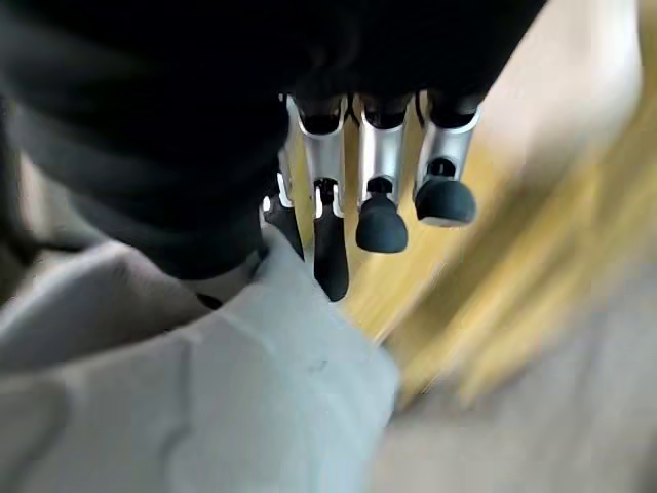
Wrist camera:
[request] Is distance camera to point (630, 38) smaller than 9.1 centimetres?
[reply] no
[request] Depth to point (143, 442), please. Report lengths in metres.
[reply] Close to 0.058 metres.
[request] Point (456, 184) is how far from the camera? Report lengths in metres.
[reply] About 0.100 metres.
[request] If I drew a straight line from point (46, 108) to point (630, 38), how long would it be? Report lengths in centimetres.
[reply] I'd say 26.4 centimetres.
